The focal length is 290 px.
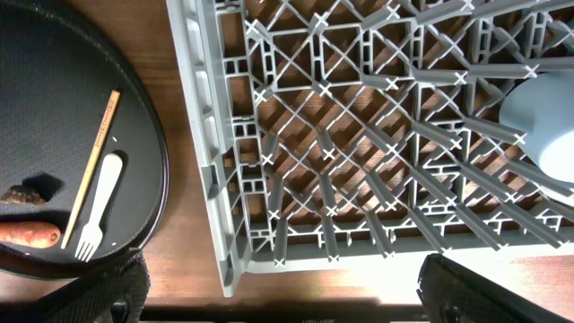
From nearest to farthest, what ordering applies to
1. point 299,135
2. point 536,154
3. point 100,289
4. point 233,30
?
point 100,289 → point 536,154 → point 233,30 → point 299,135

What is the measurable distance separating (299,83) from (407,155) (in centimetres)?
15.0

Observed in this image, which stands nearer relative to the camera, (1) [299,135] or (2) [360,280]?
(1) [299,135]

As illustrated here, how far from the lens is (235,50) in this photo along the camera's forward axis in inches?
12.13

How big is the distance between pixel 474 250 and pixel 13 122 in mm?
577

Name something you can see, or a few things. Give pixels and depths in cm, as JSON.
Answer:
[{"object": "rack", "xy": [360, 135], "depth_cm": 33.1}, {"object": "pale cup", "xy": [543, 107], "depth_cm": 24.9}]

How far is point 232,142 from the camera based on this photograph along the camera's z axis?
323mm

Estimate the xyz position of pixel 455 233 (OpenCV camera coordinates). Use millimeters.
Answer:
(217, 93, 368)

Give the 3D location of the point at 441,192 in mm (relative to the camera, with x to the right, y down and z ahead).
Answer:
(154, 31, 284)

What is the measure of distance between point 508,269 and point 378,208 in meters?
0.208

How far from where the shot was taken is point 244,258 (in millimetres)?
336

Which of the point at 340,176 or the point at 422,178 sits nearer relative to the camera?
the point at 422,178

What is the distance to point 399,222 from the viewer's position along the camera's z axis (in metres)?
0.356

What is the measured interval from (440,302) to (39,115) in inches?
17.26

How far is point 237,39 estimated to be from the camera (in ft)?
1.000

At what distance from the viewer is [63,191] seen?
1.235ft

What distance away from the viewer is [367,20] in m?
0.280

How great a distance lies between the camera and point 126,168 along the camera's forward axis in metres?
0.361
